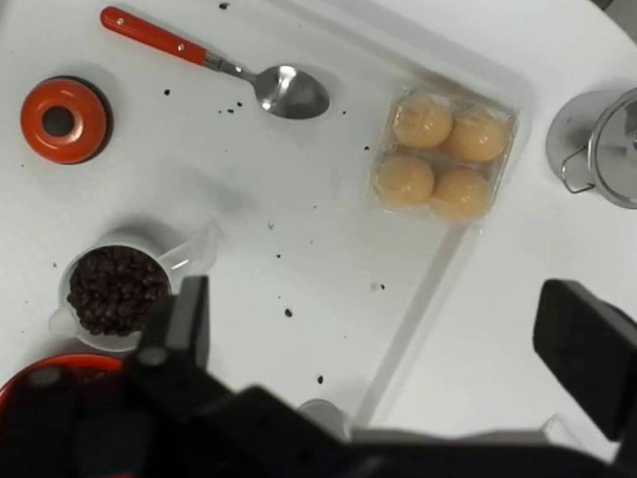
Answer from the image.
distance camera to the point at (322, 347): 22.1in
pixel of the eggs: (421, 122)
